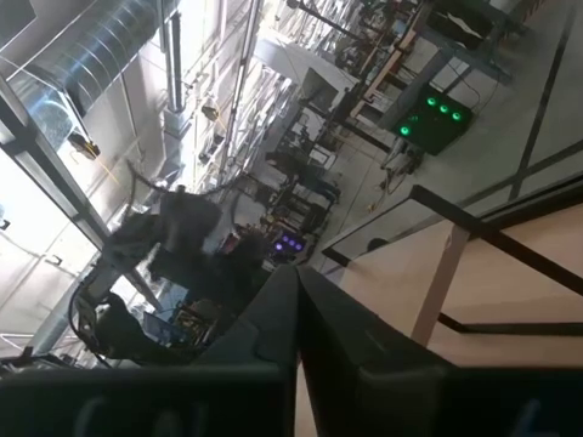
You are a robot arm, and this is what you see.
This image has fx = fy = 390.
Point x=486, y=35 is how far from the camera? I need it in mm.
3246 millimeters
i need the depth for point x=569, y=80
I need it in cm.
229.7 centimeters
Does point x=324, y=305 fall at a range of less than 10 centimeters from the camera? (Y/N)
Y
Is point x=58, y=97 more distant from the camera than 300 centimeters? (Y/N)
N
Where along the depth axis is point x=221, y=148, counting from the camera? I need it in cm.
478.4 centimeters
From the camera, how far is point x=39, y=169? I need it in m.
2.254 meters
